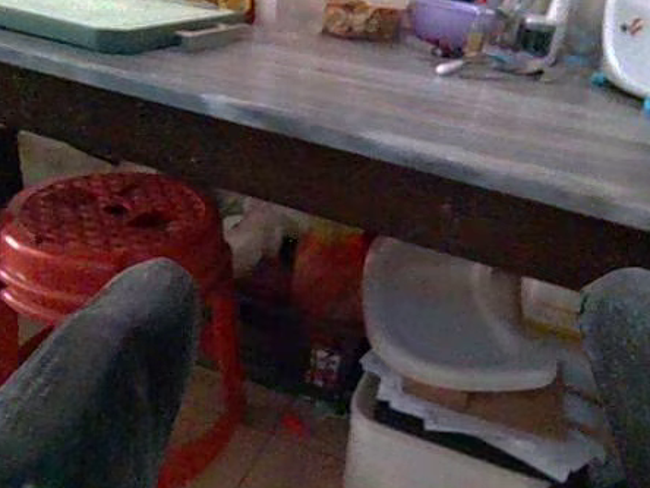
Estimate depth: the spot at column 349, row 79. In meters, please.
0.598 meters

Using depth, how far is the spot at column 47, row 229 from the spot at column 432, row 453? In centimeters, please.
59.4 centimeters

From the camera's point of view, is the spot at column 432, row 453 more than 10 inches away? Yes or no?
Yes

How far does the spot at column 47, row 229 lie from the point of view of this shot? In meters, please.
0.741 meters

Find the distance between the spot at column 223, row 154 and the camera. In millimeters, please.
519 millimeters

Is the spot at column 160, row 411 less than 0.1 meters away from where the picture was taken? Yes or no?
Yes

